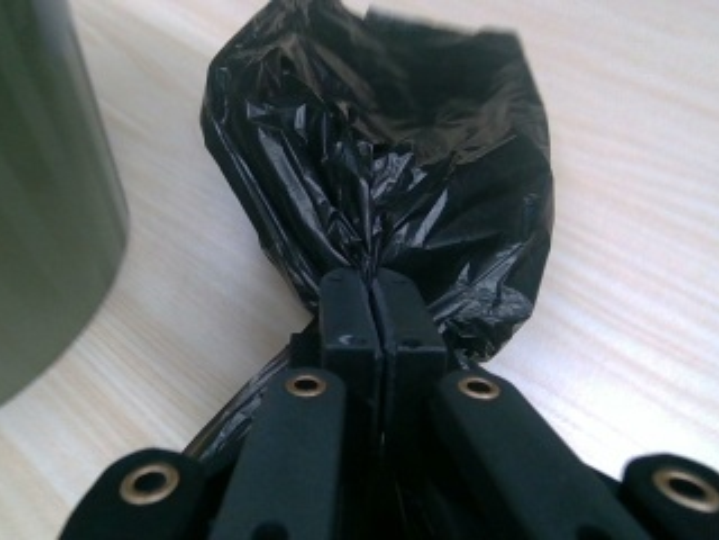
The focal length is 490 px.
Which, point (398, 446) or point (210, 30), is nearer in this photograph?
point (398, 446)

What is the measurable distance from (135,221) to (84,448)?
9.0cm

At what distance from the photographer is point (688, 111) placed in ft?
0.86

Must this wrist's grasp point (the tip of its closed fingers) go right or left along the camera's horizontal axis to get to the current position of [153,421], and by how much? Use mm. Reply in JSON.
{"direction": "left", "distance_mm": 63}

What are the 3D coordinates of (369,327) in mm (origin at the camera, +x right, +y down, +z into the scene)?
(1, 9, 81)

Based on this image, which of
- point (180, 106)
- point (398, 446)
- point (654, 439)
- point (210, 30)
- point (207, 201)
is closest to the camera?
point (398, 446)

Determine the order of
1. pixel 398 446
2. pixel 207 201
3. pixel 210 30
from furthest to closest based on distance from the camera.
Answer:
pixel 210 30 > pixel 207 201 > pixel 398 446

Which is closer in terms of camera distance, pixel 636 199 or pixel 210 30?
pixel 636 199

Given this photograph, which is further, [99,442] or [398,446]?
[99,442]

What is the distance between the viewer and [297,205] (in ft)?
0.41

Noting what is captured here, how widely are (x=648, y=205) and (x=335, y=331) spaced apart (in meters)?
0.20

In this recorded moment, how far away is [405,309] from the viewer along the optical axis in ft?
0.28

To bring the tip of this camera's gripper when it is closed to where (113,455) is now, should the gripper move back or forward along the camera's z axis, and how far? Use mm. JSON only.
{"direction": "forward", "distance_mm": 29}

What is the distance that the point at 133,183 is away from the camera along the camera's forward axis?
0.20 metres

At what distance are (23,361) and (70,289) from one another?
0.087ft

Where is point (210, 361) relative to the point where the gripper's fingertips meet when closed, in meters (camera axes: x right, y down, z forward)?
(-0.049, 0.024, 0.049)

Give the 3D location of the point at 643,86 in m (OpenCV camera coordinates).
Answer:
(0.150, -0.097, 0.272)

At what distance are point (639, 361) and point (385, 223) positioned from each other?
11.6 centimetres

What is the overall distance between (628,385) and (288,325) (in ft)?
0.38

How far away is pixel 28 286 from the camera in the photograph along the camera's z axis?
0.421ft

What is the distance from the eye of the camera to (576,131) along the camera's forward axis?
247mm

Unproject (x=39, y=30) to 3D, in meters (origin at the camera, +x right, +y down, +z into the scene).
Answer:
(-0.073, -0.055, 0.104)

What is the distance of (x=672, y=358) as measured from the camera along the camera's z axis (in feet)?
0.59

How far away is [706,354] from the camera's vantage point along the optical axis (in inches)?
7.21

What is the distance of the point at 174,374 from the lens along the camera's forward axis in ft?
0.52

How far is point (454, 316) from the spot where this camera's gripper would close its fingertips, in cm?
2.6

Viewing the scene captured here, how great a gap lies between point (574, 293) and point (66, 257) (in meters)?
0.18
